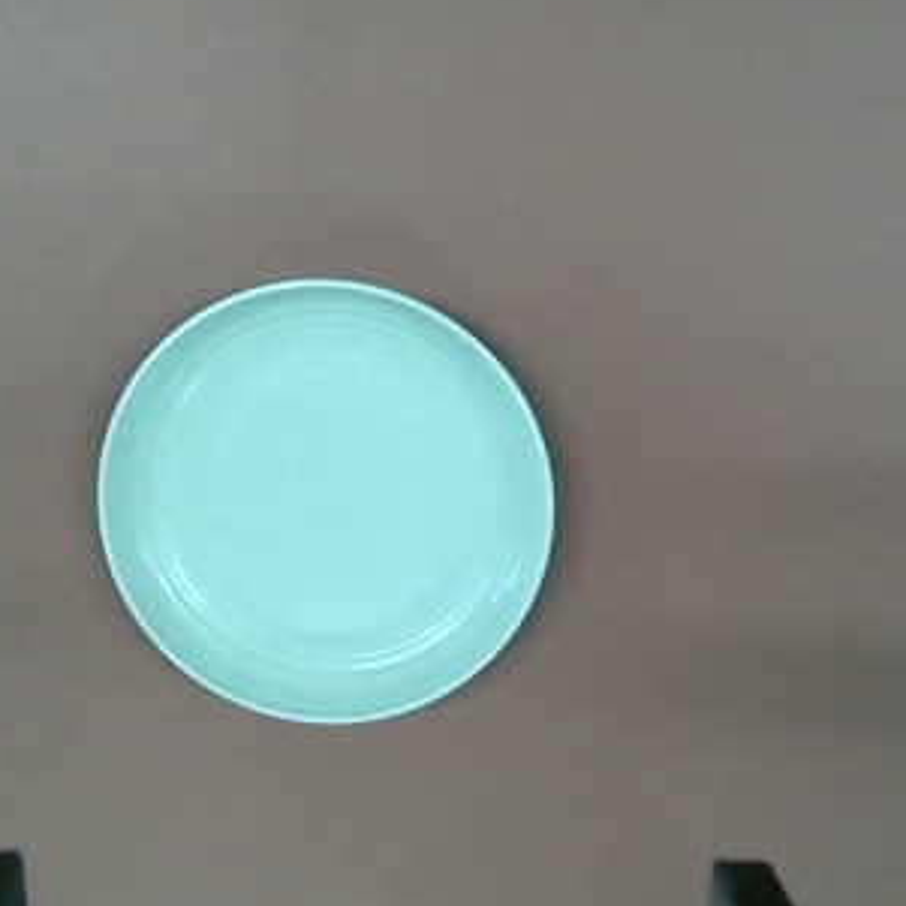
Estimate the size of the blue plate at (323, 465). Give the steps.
Actual span ≈ 19.6 cm
Edge pixels: (100, 502), (552, 502)
Span in the image = 552 − 100 = 452 px
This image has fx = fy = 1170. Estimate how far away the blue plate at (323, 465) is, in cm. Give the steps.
Depth = focal length × actual span / span in the image = 1170 × 19.6 / 452 = 50.7 cm
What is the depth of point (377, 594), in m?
0.531
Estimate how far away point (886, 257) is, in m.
0.495
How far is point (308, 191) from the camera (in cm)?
50.0
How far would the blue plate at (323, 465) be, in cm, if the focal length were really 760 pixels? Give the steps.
Depth = focal length × actual span / span in the image = 760 × 19.6 / 452 = 33.0 cm
